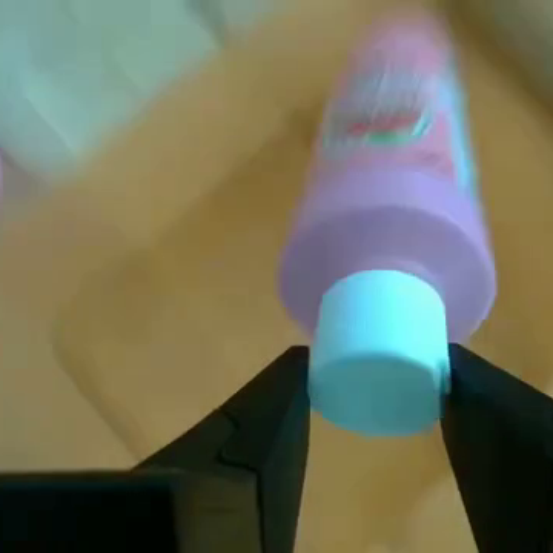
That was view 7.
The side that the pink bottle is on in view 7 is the right.
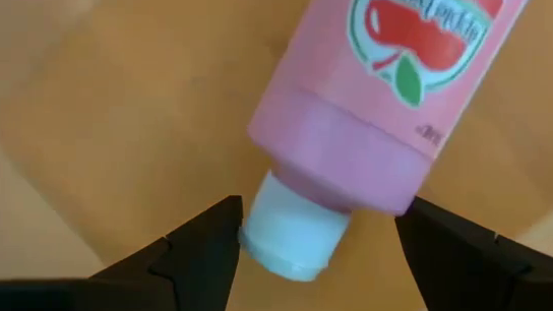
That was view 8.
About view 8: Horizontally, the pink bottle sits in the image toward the right.
